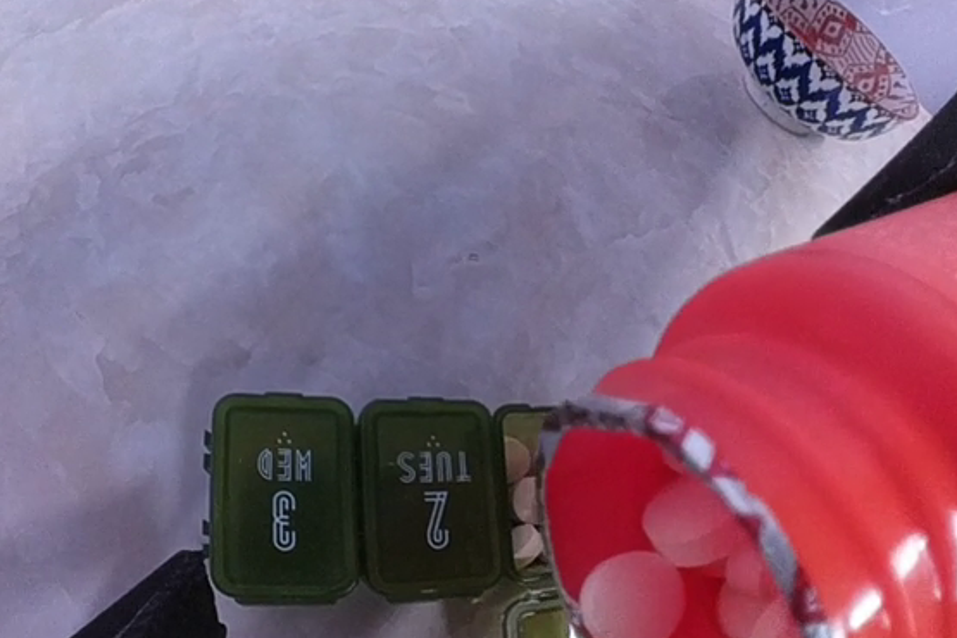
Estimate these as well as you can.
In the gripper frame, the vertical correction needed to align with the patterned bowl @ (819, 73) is 0.072 m up.
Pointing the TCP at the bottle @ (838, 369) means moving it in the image up.
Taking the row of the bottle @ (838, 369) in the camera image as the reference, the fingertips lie below it.
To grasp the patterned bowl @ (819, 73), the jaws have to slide right.
